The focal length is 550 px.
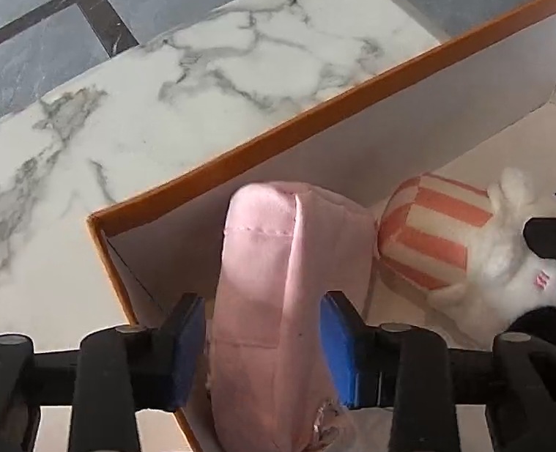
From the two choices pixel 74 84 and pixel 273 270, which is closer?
pixel 273 270

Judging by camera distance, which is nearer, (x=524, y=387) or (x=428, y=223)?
(x=524, y=387)

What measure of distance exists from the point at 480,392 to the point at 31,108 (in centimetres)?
39.3

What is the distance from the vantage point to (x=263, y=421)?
17.7 cm

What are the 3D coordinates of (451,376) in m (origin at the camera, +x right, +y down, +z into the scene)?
(0.029, 0.026, 0.088)

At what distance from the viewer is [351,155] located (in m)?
0.256

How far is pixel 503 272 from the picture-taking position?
219 mm

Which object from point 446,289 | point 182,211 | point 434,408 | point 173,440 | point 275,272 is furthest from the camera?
point 173,440

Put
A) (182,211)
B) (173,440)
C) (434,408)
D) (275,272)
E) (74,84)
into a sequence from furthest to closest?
(74,84)
(173,440)
(182,211)
(275,272)
(434,408)

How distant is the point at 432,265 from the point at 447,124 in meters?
0.089

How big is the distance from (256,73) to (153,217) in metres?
0.205

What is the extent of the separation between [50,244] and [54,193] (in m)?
0.039

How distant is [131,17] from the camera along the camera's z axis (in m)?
1.049

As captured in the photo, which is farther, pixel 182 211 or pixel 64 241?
pixel 64 241

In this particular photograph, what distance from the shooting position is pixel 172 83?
386 millimetres

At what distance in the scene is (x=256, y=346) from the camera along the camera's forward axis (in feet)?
0.587

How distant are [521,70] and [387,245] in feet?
0.447

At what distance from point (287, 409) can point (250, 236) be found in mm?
60

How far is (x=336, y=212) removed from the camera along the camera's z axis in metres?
0.199

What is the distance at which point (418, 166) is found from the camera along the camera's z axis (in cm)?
30.5

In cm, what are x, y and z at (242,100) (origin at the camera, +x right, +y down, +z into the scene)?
(-2.5, -8.6, 37.2)

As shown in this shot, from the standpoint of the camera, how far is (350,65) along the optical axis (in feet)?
1.251

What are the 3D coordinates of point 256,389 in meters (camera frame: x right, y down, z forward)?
(-0.007, 0.055, 0.178)
